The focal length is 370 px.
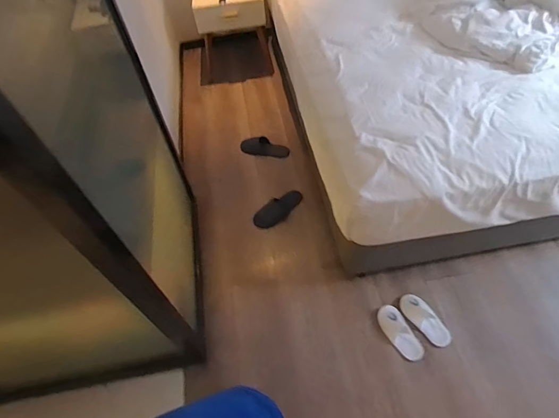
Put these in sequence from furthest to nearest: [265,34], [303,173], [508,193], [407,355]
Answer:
[265,34] → [303,173] → [407,355] → [508,193]

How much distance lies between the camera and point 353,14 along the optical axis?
173.2cm

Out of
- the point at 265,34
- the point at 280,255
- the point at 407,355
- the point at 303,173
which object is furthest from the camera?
the point at 265,34

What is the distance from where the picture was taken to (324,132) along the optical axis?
137.4 cm

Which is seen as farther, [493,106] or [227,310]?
[227,310]

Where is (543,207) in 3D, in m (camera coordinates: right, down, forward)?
(0.880, -0.004, 1.247)

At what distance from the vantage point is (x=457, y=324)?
146.4 centimetres

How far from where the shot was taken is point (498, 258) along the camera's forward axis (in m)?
1.615

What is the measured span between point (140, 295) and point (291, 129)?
4.097 feet

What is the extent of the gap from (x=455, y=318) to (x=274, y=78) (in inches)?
69.32

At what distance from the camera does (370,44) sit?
1537 millimetres

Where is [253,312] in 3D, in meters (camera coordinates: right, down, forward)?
(-0.102, 0.410, 1.485)

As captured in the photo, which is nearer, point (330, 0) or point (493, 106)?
point (493, 106)

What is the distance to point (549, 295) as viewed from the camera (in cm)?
151.1

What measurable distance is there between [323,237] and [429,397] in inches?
28.95

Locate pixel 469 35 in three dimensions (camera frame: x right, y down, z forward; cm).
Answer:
(71.4, -65.2, 140.5)

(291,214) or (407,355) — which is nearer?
(407,355)

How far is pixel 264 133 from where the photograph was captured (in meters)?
2.068

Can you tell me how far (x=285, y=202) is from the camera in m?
1.800

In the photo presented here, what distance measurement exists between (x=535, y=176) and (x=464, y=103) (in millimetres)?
331

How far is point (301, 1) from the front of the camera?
1799 millimetres

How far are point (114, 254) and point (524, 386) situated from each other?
1.440 meters

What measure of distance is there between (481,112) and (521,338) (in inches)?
34.16
